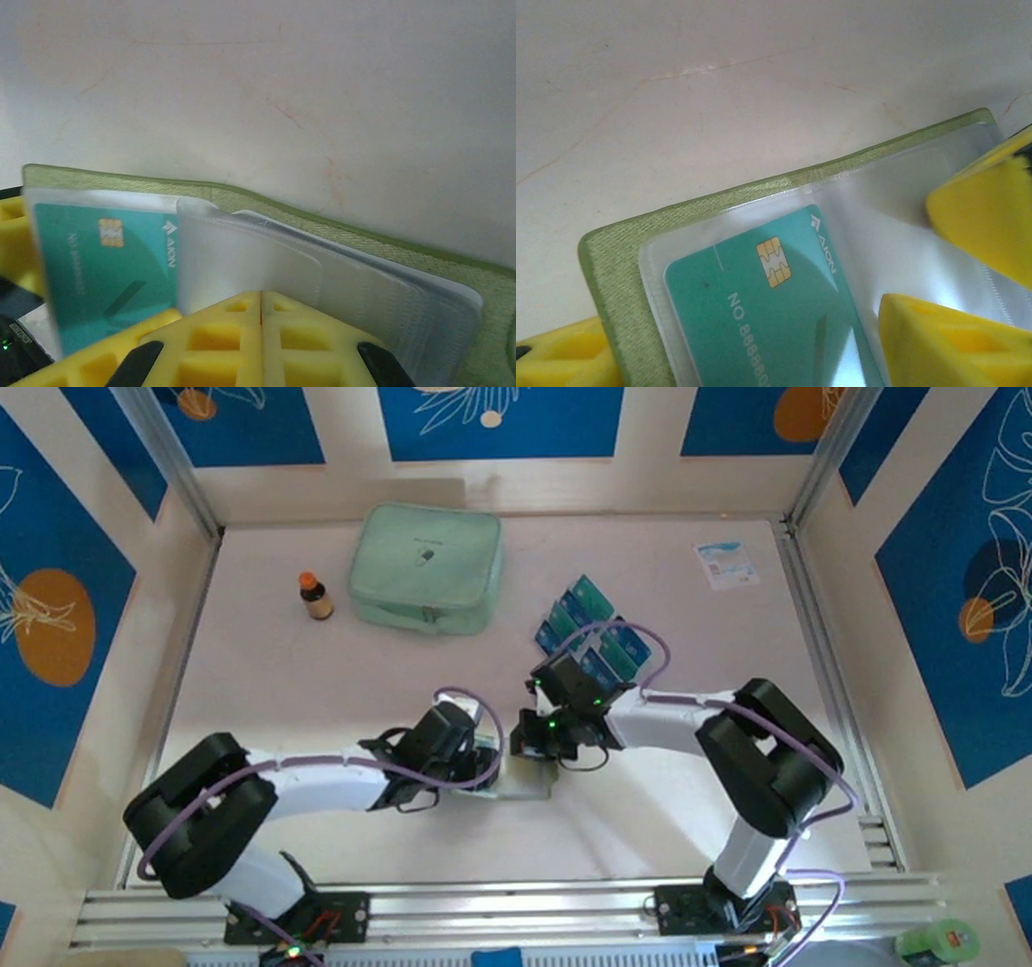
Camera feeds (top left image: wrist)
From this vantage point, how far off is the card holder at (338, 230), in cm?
About 8.4 centimetres.

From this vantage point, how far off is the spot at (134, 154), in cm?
About 13.5 centimetres.

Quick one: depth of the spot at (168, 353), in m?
About 0.060 metres.

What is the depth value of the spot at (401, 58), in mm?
About 67 millimetres.

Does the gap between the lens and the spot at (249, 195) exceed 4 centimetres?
Yes.

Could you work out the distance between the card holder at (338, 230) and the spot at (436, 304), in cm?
About 2.8 centimetres.

